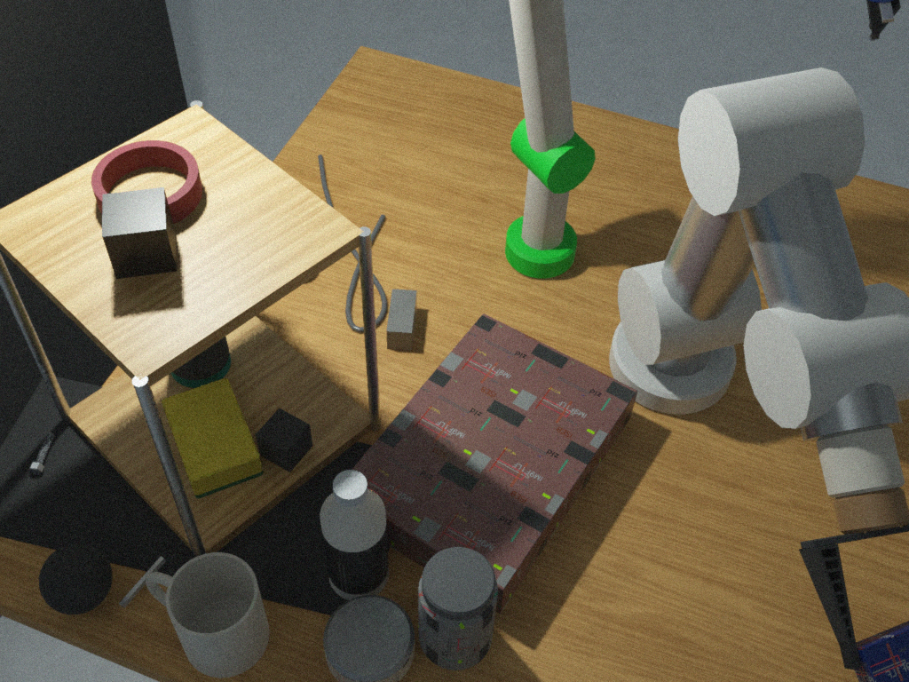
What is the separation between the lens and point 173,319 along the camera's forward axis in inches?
33.91

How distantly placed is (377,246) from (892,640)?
2.484 ft

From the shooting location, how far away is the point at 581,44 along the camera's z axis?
288.8cm

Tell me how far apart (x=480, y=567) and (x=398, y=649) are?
0.394 ft

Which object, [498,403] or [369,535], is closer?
[369,535]

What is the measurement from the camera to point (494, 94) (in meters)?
1.54

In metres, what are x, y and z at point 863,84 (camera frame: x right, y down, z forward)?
(1.092, -0.684, 2.805)

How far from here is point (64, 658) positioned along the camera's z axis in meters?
1.76

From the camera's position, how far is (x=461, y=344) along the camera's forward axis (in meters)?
1.18

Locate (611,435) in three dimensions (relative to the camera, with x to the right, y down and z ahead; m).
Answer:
(0.167, 0.101, 1.122)

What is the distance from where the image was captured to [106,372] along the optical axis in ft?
6.20

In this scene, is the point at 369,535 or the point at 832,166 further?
the point at 369,535

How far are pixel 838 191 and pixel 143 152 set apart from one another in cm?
93.4

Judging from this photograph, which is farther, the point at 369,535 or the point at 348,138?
the point at 348,138

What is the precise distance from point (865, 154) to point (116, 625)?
2229 millimetres

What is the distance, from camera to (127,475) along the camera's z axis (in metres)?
1.10

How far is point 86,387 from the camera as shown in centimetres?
119.1
